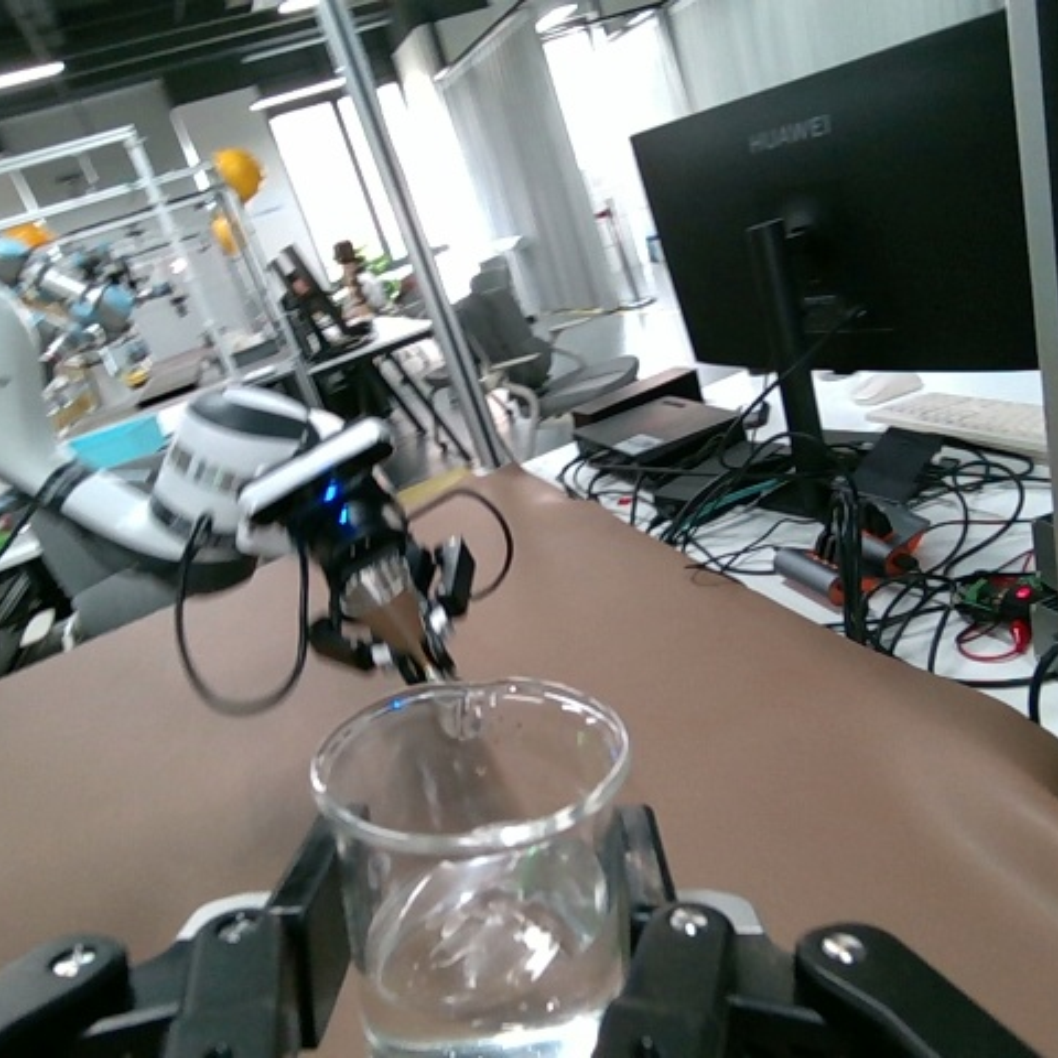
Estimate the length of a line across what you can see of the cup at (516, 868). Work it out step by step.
Actual size ≈ 4.4 cm
Edges: (342, 868), (616, 868)
Apparent size = 616 − 342 = 274 px
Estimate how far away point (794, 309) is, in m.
0.915
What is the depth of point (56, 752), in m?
1.011
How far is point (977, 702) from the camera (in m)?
0.597
